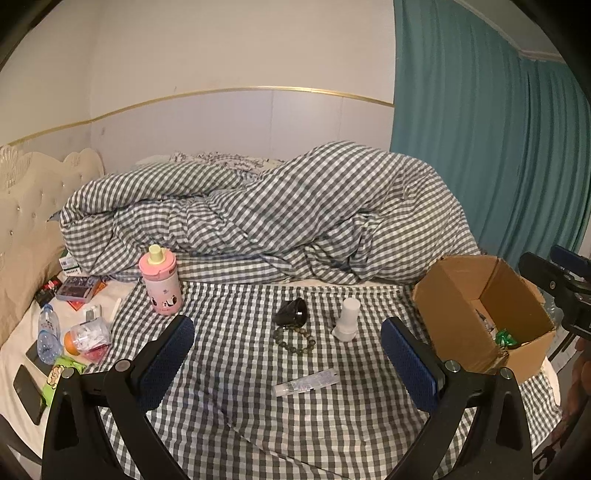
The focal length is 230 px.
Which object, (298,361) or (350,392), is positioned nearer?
(350,392)

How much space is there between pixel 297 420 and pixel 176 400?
19.9 centimetres

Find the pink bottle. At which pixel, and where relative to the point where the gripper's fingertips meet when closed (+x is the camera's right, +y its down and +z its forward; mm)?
[161, 282], offset (-256, 26, 285)

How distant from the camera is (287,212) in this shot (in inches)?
19.31

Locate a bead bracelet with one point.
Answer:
[294,338]

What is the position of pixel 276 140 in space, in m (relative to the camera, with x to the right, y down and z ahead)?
(-0.062, -0.642, 1.185)

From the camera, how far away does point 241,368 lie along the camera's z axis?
361mm

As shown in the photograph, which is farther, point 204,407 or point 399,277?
point 399,277

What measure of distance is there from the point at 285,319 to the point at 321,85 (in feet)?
4.055

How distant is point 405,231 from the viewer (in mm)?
499

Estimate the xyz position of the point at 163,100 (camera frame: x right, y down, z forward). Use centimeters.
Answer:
(-75.4, -92.8, 100.3)

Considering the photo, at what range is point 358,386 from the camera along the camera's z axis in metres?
0.335

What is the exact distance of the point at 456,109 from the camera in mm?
1042

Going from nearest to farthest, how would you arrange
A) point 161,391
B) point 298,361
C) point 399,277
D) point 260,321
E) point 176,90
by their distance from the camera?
1. point 161,391
2. point 298,361
3. point 260,321
4. point 399,277
5. point 176,90

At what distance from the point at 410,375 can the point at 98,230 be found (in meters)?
0.678

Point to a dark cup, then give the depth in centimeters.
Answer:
(291, 314), 43.2 centimeters

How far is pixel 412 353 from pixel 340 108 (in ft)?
4.457

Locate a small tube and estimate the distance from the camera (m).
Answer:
(306, 382), 0.339 m

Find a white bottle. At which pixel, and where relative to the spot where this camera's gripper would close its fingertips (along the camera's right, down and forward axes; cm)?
[347, 319], offset (11.1, 8.7, 26.5)

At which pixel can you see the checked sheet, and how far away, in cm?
[228, 369], 35.7 cm

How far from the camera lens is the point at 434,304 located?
0.384 meters

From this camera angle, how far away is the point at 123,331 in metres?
0.380

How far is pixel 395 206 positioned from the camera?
21.66 inches
